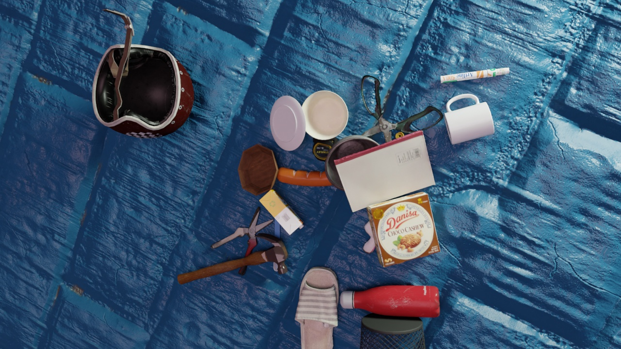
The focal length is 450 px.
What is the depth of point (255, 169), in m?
1.121
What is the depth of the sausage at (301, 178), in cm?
111.7
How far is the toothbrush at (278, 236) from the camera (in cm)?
117.2
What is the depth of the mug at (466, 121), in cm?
100.2
